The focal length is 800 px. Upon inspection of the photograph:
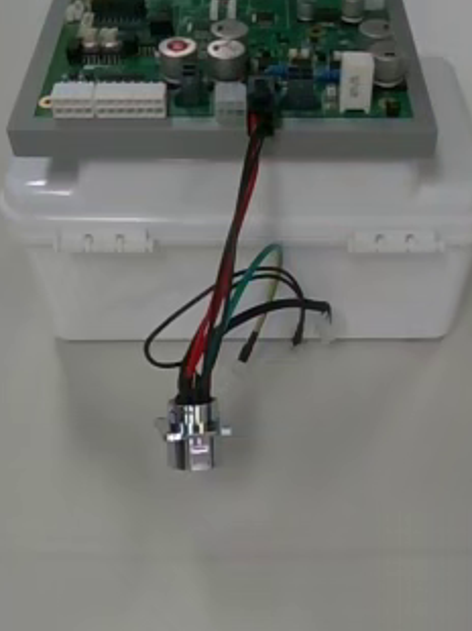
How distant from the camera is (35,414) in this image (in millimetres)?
443

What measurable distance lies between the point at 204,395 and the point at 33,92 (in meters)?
0.165

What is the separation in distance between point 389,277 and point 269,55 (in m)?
0.127

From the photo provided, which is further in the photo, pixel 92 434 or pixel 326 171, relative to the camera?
pixel 92 434

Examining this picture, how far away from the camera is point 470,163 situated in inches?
16.12

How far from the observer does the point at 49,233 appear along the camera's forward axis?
0.410m

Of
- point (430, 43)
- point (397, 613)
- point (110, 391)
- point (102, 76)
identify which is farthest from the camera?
point (430, 43)

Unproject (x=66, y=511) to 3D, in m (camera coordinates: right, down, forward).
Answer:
(-0.083, 0.098, 0.399)

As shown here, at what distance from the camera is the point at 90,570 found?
0.376 m

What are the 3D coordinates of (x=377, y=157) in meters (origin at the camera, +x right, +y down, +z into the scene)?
(0.065, -0.072, 0.369)

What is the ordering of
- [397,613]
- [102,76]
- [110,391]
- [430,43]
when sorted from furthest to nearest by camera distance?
[430,43] > [110,391] > [102,76] > [397,613]

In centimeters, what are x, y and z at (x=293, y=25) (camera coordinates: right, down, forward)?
(3.1, -15.2, 43.1)

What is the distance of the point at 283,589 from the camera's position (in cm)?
36.4

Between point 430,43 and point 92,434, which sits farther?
point 430,43

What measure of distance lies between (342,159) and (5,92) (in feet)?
1.272

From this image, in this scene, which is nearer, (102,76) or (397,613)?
(397,613)

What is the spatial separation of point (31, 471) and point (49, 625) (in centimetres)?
8.6

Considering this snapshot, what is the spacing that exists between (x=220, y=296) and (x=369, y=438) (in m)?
0.123

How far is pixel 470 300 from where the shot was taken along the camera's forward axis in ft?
1.624

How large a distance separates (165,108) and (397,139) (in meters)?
0.107

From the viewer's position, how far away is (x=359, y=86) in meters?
0.362

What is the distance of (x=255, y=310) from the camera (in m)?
0.402

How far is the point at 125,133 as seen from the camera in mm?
370
